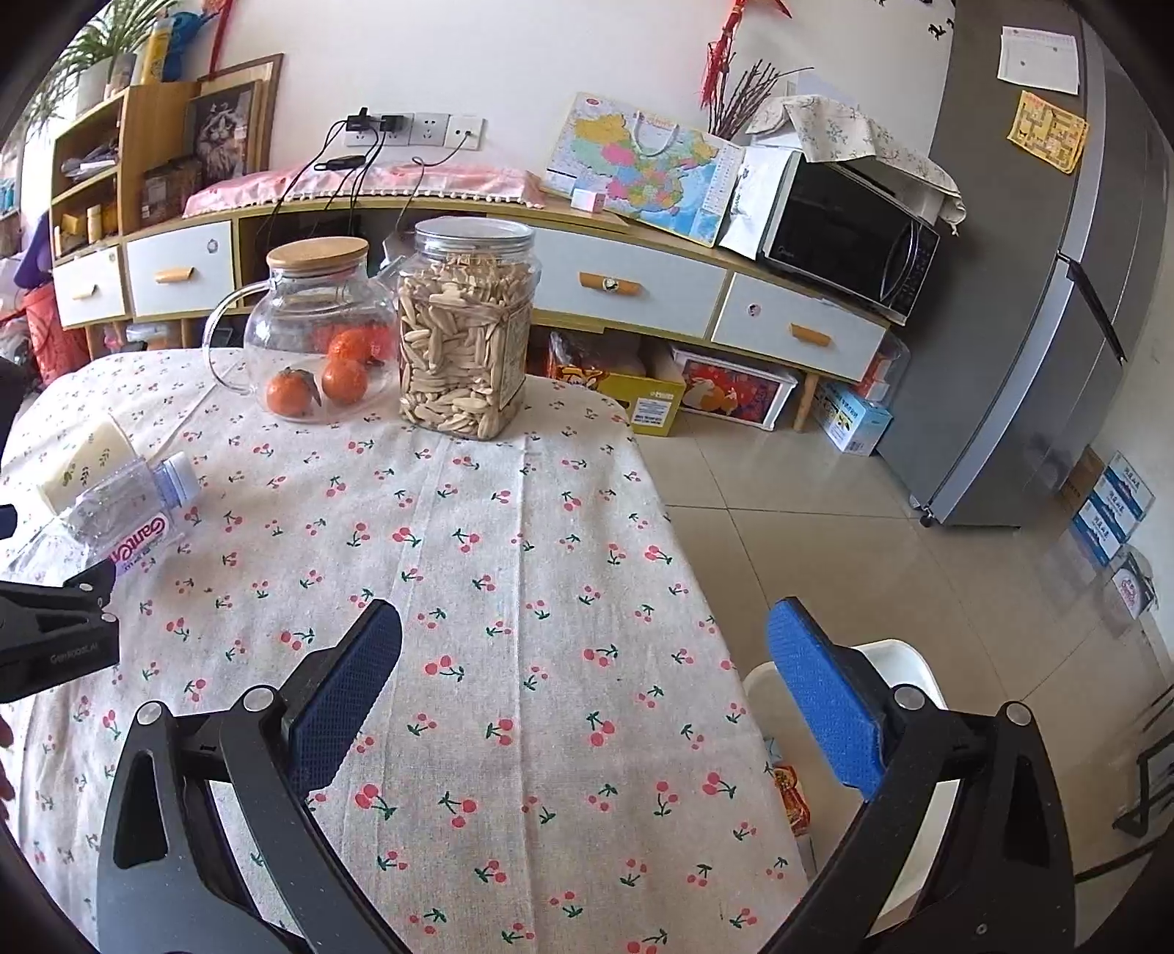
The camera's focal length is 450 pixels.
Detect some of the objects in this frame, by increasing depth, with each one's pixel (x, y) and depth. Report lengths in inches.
1. glass jar: [465, 294]; 10.4 in
2. glass jar: [321, 345]; 11.2 in
3. orange persimmon: [290, 392]; 11.4 in
4. orange persimmon: [352, 344]; 11.8 in
5. orange persimmon: [344, 380]; 12.3 in
6. white trash bin: [833, 806]; 13.9 in
7. black microwave: [829, 224]; 28.5 in
8. colorful map: [657, 172]; 33.4 in
9. yellow cardboard box: [651, 404]; 36.9 in

